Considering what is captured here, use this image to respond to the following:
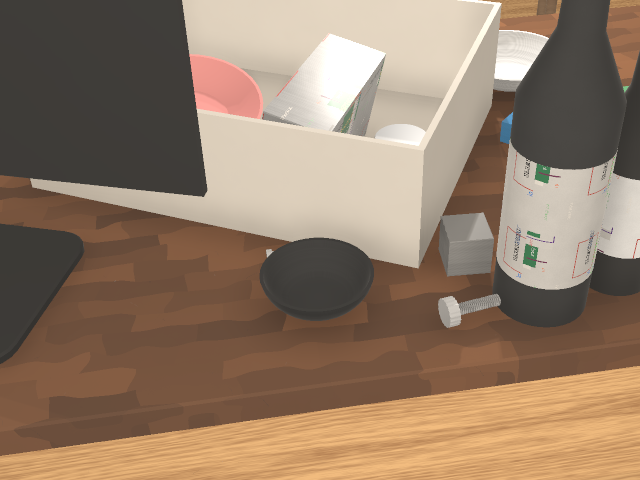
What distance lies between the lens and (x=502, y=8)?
293.6 cm

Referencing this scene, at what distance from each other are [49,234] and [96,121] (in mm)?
226

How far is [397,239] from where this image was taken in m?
0.755

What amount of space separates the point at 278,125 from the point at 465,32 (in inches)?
12.14

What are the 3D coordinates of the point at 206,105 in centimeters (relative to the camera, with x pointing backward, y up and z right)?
(-92.0, 14.0, -11.8)

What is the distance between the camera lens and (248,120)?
0.738m

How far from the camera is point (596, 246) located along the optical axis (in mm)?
675

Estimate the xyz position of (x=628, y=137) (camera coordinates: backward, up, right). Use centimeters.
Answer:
(-64.7, 7.5, 22.6)

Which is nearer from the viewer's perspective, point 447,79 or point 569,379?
point 447,79

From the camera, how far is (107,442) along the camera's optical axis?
1.542 meters

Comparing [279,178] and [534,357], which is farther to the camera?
[279,178]

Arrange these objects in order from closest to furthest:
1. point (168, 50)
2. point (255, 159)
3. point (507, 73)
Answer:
point (168, 50), point (255, 159), point (507, 73)

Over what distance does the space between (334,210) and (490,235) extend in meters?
0.134

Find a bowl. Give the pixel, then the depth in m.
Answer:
(317, 278), 0.753 m

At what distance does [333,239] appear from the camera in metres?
0.753

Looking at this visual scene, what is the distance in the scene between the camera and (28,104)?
618 mm

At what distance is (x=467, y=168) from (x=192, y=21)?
0.393 meters

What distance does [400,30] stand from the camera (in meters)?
0.964
